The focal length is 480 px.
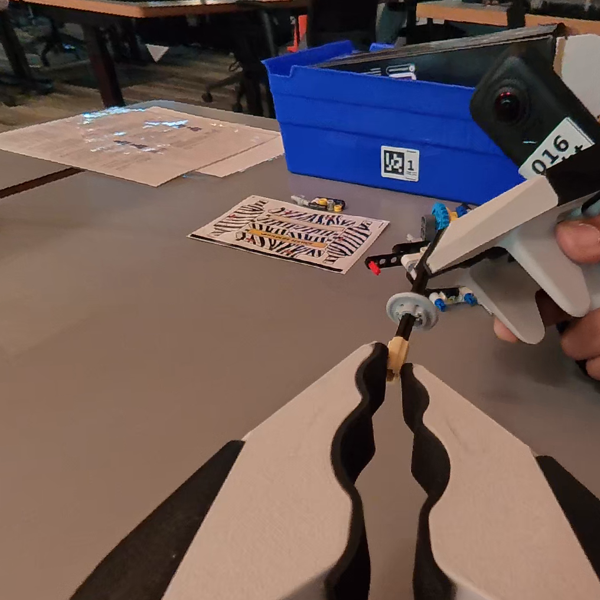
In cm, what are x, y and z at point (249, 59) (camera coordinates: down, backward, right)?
(-120.8, -295.0, -20.6)

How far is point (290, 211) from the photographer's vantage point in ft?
1.620

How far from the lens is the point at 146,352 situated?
31.3 centimetres

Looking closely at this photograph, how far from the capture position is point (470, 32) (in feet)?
5.243

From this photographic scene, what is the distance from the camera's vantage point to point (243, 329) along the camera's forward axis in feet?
1.077

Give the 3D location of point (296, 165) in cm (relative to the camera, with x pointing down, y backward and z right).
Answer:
(-14.0, -58.0, 0.5)

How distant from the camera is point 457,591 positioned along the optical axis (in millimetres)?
58

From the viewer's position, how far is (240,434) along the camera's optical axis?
24.6 centimetres

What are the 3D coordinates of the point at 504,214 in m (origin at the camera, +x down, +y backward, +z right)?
(-0.032, -0.182, 0.080)

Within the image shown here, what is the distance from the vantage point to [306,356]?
11.77 inches

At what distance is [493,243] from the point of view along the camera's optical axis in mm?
184

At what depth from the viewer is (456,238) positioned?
0.178 metres
